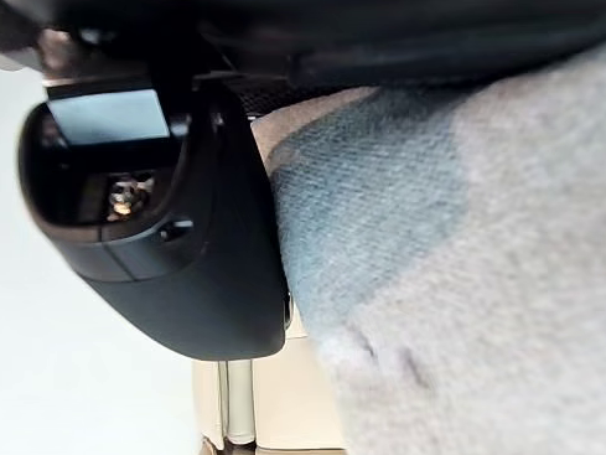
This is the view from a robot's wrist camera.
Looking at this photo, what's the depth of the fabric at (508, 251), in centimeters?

5.1cm

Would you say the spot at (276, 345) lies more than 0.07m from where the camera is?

Yes

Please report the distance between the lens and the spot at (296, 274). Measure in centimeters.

7.5cm

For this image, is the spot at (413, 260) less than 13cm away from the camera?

Yes

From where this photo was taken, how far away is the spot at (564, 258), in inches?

1.8in

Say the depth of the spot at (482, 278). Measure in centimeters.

5.3cm

